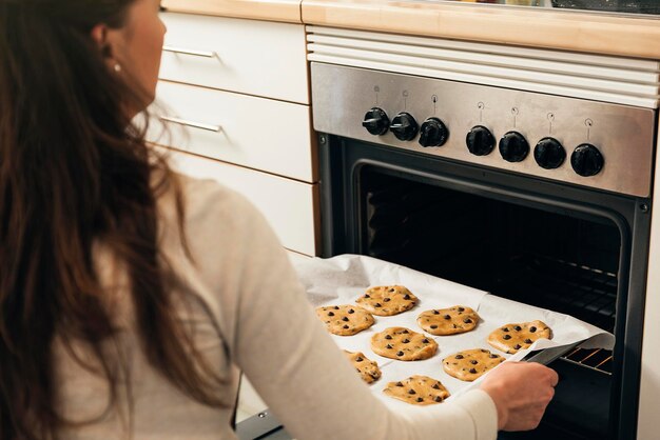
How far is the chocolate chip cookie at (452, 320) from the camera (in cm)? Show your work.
Edges: (418, 326), (479, 316)
Physical size: about 10.6 cm
Size in pixels = sqrt((479 - 418)^2 + (326 - 316)^2) = 62 px
Focal length: about 910 px
Distance from the camera = focal length * physical size / size in pixels = 910 * 10.6 / 62 = 155.6 cm
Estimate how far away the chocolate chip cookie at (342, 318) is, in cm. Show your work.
Edges: (320, 319), (373, 316)
Physical size: about 9.3 cm
Size in pixels = sqrt((373 - 320)^2 + (319 - 316)^2) = 53 px
Distance from the camera = focal length * physical size / size in pixels = 910 * 9.3 / 53 = 159.7 cm
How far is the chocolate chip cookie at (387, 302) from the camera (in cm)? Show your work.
Edges: (356, 302), (418, 300)
Physical size: about 11.4 cm
Size in pixels = sqrt((418 - 356)^2 + (302 - 300)^2) = 62 px
Distance from the camera = focal length * physical size / size in pixels = 910 * 11.4 / 62 = 167.3 cm
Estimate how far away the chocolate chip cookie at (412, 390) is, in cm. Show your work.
Edges: (383, 389), (449, 395)
Physical size: about 10.2 cm
Size in pixels = sqrt((449 - 383)^2 + (395 - 389)^2) = 66 px
Distance from the camera = focal length * physical size / size in pixels = 910 * 10.2 / 66 = 140.6 cm
